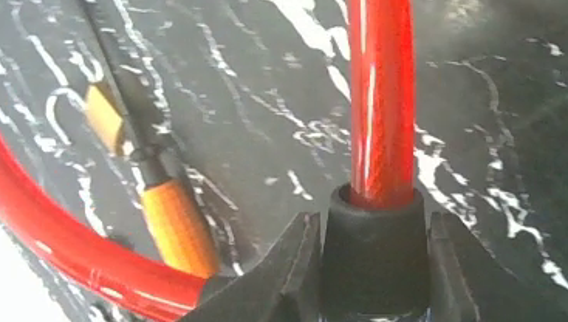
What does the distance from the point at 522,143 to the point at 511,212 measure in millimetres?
28

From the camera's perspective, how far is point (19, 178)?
0.603 feet

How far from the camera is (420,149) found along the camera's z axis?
0.802 ft

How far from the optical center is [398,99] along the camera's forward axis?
0.406 ft

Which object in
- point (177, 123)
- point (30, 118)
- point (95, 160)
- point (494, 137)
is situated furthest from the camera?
point (30, 118)

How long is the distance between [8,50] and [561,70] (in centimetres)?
41.6

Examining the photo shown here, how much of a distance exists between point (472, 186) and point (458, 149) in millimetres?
15

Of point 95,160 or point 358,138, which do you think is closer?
point 358,138

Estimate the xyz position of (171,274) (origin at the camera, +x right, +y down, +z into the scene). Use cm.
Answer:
(-2.6, 2.7, 16.6)

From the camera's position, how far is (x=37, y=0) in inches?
16.81

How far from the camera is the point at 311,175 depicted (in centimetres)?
29.8

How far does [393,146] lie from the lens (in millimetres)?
126

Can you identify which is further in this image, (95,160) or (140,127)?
(95,160)

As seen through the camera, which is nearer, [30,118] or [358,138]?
[358,138]

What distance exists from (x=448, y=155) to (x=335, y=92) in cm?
5.4

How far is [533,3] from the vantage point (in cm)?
18.2

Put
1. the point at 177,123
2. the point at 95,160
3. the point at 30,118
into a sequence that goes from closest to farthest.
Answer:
the point at 177,123 < the point at 95,160 < the point at 30,118

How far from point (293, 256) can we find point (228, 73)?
0.205 metres

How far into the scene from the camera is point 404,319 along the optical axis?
134 millimetres

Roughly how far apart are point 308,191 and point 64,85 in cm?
21.9

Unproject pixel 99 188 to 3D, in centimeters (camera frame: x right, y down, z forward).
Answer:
(-12.5, 1.8, 49.2)

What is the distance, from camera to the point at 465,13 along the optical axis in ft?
0.659

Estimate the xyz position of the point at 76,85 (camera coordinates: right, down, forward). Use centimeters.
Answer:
(-12.7, -4.7, 44.1)
